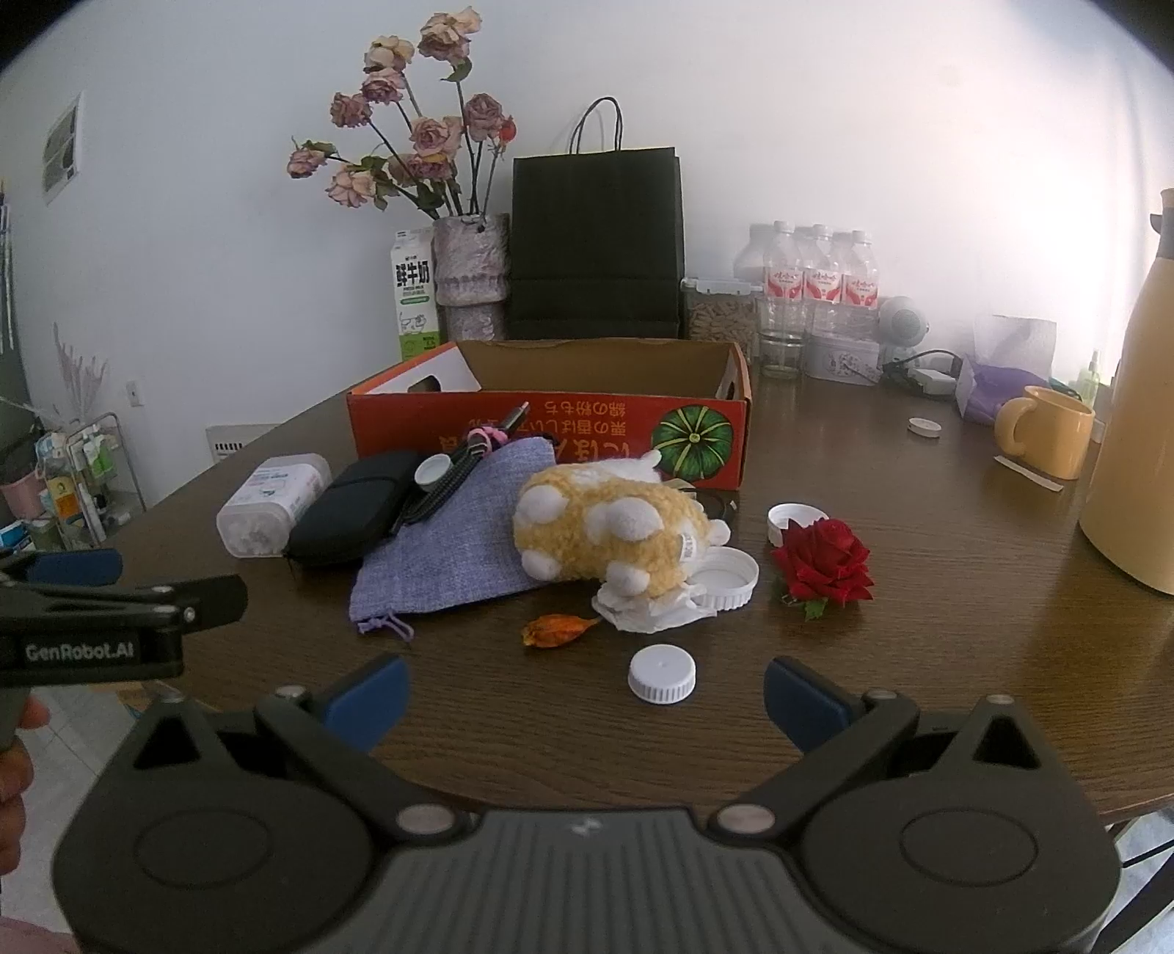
Q1. Someone behind the camera is looking at the yellow mug at pixel (1045, 428). Which way should they turn their head to see the white cap at pixel (662, 674), right or left?
A1. left

Q2. Compared with the spot now at the image centre, does the yellow mug at pixel (1045, 428) slip out of the picture later or earlier when the camera turns right?
A2. later

Q3. If a fog effect that thickens with distance were added to this image, which of the yellow mug at pixel (1045, 428) or the white cap at pixel (662, 674) would look more washed out?
A3. the yellow mug

